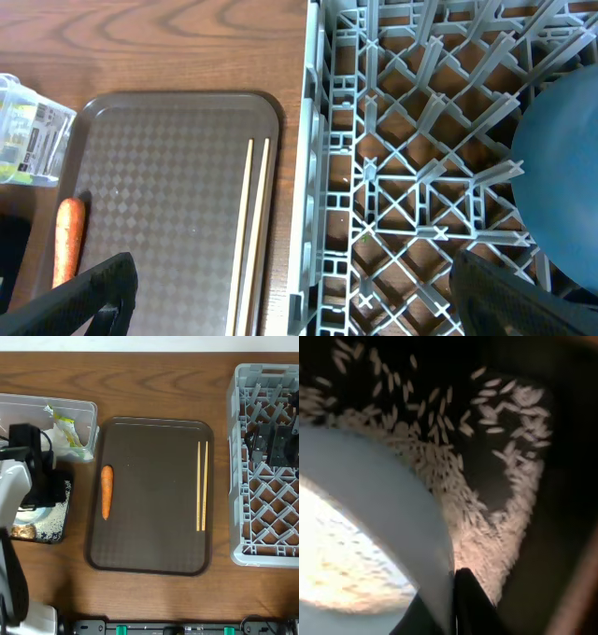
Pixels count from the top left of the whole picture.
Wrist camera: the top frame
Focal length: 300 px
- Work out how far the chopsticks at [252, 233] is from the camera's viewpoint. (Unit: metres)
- The chopsticks at [252, 233] appears at a camera distance of 0.340 m.
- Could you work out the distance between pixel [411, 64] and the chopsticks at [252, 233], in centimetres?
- The 3D distance between pixel [411, 64] and the chopsticks at [252, 233] comes to 26.1 cm.
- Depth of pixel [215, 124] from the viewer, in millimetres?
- Along the camera's viewing axis, pixel [215, 124] is 385 mm out.
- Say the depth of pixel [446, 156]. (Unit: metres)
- The distance from the camera to pixel [446, 156] is 0.300 m.
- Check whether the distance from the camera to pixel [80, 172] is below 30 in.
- yes
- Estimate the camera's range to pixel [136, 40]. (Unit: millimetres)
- The distance between the lens and pixel [136, 40] is 445 mm.
